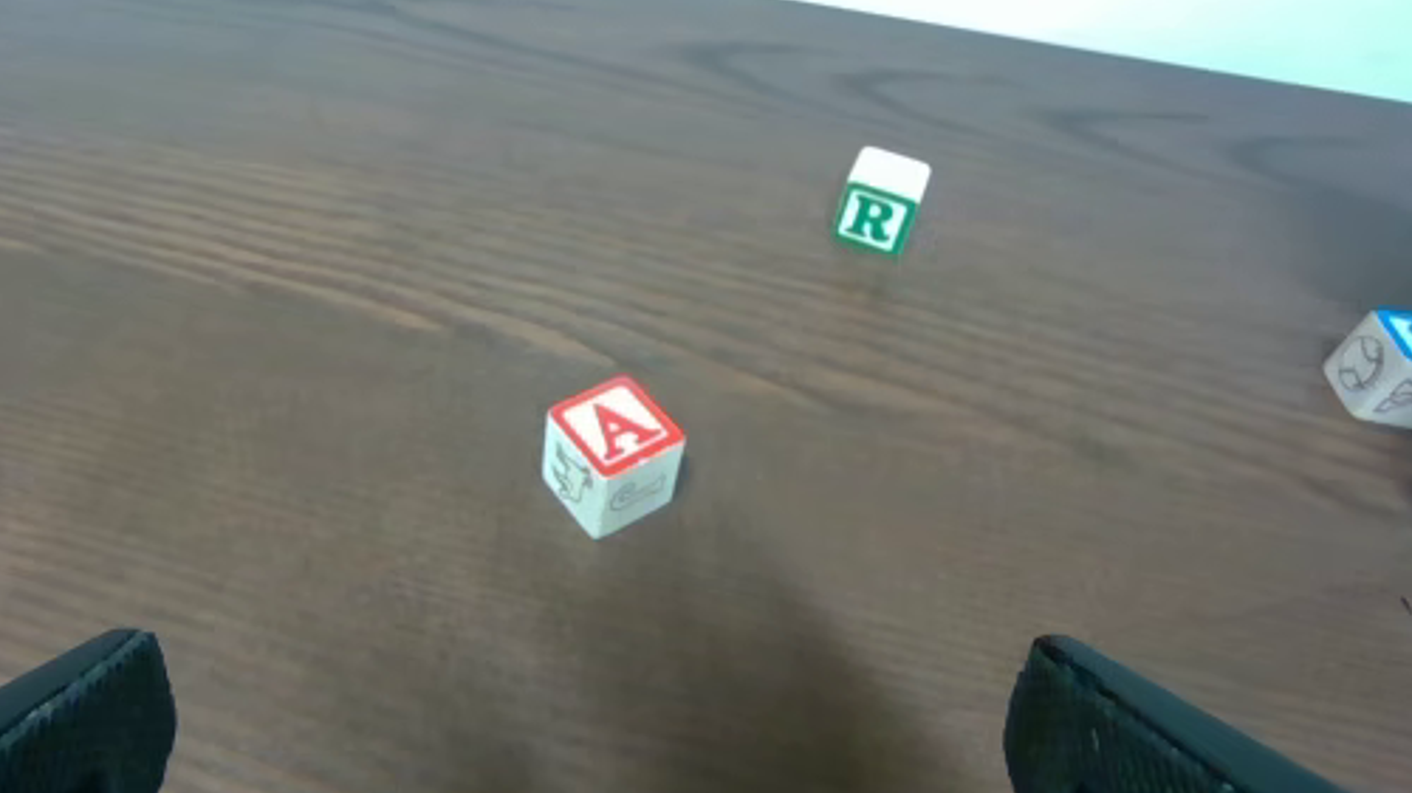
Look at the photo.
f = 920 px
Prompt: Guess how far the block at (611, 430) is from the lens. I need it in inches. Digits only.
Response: 10.4

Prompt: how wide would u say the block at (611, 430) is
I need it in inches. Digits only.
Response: 1.6

